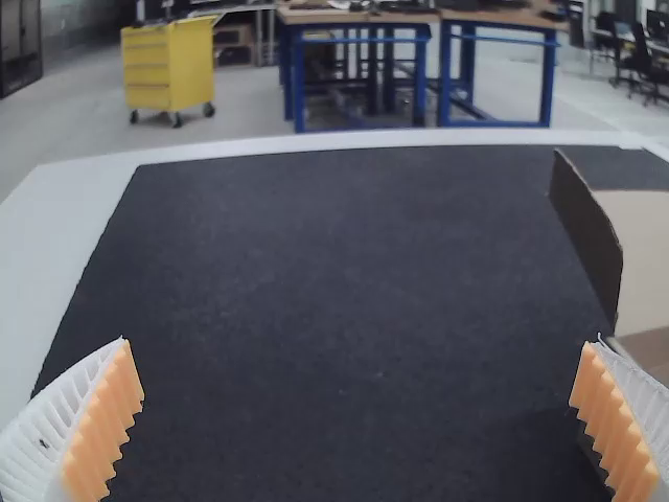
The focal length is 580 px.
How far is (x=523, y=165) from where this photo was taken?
92.7 cm

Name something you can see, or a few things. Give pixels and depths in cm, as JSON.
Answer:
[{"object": "box", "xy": [585, 231], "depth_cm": 31.7}]

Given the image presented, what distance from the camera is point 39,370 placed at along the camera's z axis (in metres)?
0.42

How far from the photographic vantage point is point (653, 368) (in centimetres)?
35.1

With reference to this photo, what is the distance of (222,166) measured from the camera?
0.91 metres

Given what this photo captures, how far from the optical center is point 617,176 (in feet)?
2.96

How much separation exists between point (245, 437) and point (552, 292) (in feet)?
1.10

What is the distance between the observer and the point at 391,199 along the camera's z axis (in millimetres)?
773

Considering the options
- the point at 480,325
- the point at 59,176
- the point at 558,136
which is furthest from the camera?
the point at 558,136

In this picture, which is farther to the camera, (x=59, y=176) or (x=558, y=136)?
(x=558, y=136)

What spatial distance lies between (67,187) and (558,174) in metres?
0.81

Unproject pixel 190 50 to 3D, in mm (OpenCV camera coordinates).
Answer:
(-1558, -1931, 4765)

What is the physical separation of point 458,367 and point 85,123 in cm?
567.9

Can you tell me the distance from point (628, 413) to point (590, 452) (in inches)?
11.13

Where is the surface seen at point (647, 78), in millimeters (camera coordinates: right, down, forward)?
(3664, -2332, 6157)

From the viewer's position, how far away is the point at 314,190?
0.80 metres

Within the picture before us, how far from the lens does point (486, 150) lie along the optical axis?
999 millimetres

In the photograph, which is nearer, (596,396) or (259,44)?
(596,396)
